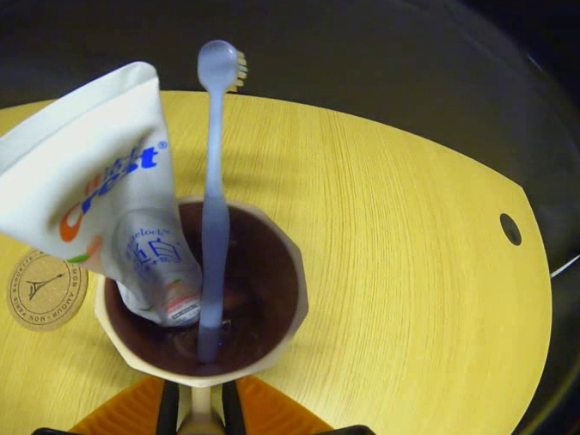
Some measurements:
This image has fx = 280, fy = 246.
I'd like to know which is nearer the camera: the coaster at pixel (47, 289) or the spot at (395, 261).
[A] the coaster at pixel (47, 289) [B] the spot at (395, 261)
A
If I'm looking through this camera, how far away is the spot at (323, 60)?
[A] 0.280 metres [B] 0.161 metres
A
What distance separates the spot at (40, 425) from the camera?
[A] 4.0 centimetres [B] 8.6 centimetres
B
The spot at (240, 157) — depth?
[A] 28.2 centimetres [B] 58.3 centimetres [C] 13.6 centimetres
A
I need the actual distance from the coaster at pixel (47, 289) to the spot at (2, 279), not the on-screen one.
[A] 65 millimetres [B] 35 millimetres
A
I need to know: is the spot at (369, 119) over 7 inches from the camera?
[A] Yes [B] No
A
